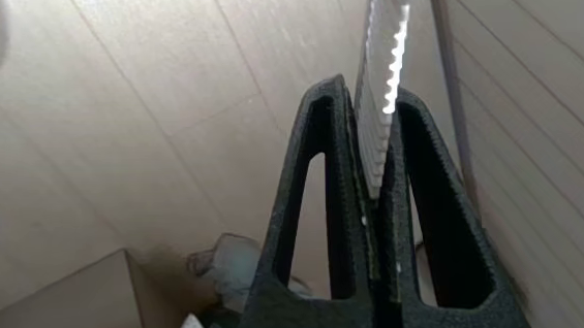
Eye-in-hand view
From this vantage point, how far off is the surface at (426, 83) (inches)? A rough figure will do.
~54 inches.

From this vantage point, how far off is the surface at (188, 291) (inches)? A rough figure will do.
~60 inches.

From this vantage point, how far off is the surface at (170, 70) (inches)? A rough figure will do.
~45 inches.

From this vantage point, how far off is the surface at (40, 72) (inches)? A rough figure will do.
~42 inches.

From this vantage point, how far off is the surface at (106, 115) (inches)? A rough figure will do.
~46 inches.

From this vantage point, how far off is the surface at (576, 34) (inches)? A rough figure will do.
~32 inches.

